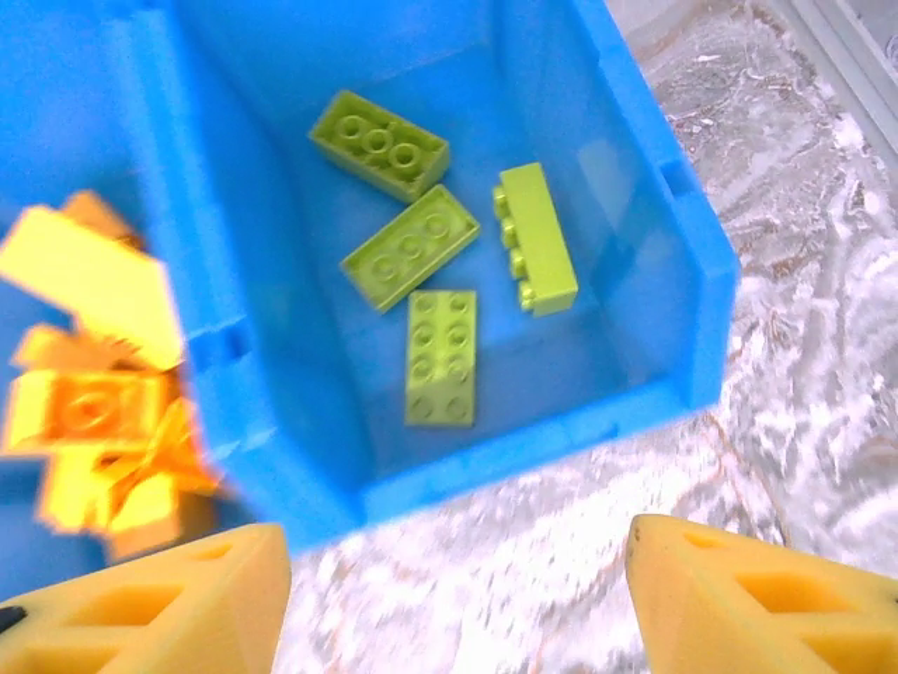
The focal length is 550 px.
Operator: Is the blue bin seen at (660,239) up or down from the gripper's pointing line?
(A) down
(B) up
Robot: B
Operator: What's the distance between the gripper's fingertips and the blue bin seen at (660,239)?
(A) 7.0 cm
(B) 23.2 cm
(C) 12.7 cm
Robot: C
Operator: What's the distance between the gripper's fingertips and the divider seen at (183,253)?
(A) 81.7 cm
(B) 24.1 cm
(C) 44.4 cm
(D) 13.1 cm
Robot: D
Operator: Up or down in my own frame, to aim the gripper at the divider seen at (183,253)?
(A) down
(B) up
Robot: B
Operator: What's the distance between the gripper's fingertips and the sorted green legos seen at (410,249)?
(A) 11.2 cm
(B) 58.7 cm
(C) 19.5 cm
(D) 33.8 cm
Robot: C
